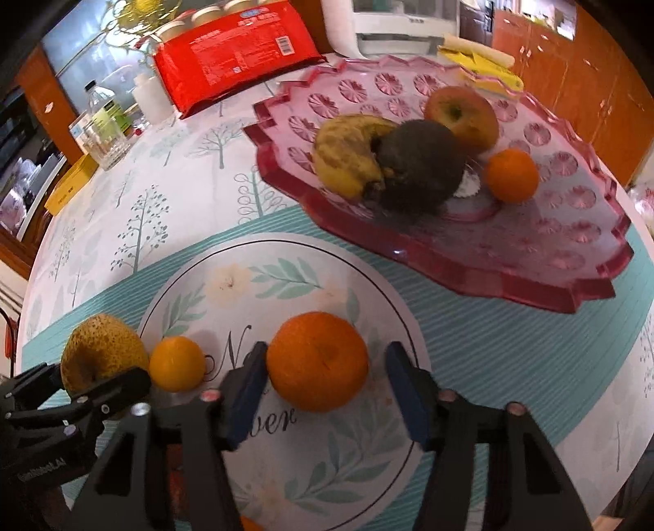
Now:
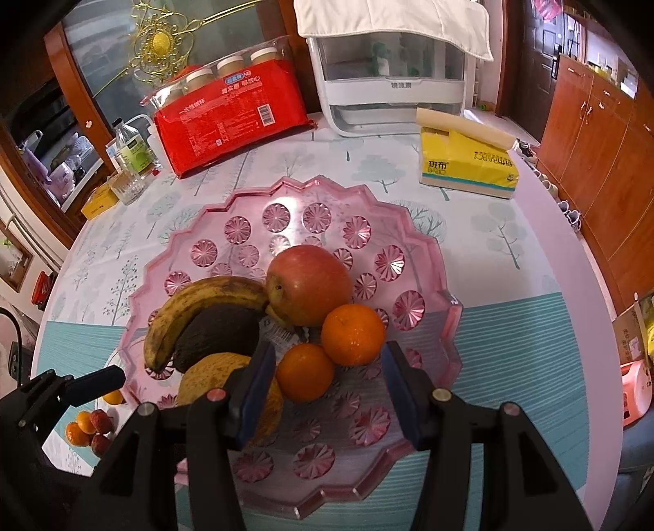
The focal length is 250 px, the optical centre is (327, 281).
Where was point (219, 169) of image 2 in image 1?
[238, 97]
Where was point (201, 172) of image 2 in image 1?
[213, 105]
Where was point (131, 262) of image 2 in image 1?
[146, 193]
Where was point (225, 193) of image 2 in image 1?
hidden
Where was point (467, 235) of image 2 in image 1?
hidden
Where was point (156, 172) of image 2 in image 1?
[140, 131]
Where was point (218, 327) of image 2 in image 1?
[434, 131]
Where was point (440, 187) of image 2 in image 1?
hidden
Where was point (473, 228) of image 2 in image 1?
hidden
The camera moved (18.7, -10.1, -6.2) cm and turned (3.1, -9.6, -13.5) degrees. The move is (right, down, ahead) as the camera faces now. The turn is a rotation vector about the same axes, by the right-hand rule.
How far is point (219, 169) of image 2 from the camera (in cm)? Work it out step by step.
Same point in image 1: (238, 97)
Lens distortion: too large to triangulate
Depth ≈ 41.3 cm
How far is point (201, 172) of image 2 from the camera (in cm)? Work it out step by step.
Same point in image 1: (213, 105)
Lens distortion: too large to triangulate
Depth ≈ 42.4 cm
